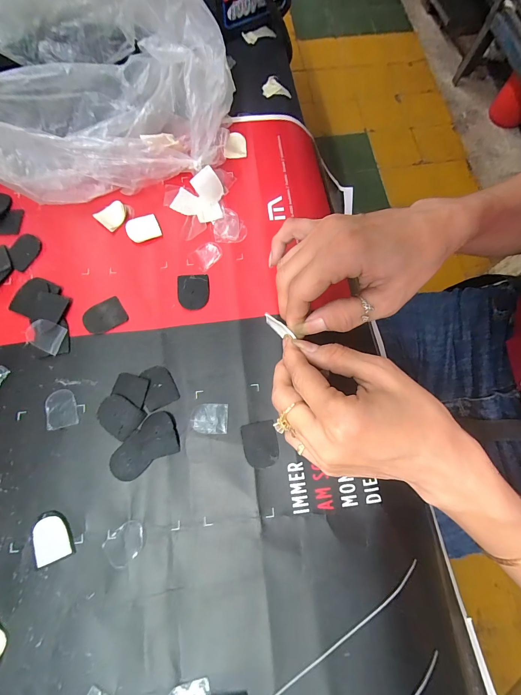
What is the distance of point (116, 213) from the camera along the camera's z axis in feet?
0.931

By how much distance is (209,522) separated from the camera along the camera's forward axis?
8.76 inches

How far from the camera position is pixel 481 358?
35.3 centimetres

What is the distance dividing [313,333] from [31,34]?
397 mm

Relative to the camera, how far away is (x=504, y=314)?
352mm

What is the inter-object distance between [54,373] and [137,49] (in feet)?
1.008

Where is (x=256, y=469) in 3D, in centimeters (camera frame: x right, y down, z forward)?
(-0.3, 9.5, 23.1)

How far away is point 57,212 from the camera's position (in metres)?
0.286

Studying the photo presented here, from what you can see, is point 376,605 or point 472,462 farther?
point 376,605

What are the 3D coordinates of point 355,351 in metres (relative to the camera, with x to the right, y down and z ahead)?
(0.062, 0.003, 0.193)

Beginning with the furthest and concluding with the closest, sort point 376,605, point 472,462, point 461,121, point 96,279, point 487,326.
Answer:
point 461,121
point 487,326
point 96,279
point 376,605
point 472,462

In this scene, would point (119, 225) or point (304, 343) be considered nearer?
point (304, 343)

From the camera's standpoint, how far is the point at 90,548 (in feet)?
0.709

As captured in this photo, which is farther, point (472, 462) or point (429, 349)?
point (429, 349)

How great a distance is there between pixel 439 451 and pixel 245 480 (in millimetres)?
135

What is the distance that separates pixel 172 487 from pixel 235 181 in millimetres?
287

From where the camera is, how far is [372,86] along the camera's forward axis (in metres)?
1.331

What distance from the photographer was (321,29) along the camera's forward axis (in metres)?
1.454

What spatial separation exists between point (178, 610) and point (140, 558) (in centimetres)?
4.3

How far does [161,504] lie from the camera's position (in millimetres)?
225

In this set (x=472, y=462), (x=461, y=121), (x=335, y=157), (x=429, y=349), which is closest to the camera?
(x=472, y=462)

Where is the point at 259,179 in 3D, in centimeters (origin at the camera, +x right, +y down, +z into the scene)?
(-0.1, -17.0, 30.1)

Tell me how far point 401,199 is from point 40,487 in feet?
4.694
